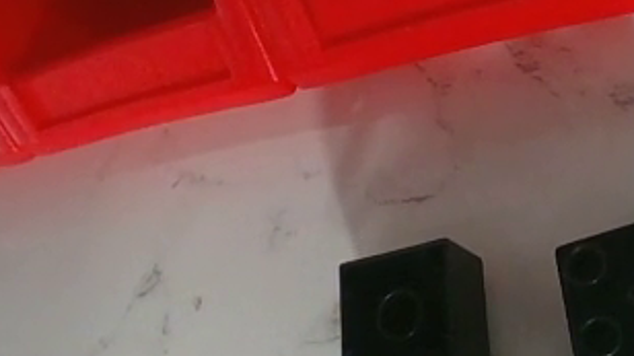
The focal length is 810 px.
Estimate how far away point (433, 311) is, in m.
0.190
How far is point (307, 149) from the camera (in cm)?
25.5
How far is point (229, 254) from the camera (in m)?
0.263
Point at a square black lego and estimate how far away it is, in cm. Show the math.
Pixel: (408, 303)
Edges: (341, 322), (485, 309)
Span in the image = sqrt((485 - 341)**2 + (322 - 309)**2) = 145 px
True span ~ 3.6 cm
Depth = focal length * true span / span in the image = 810 * 3.6 / 145 = 20.1 cm
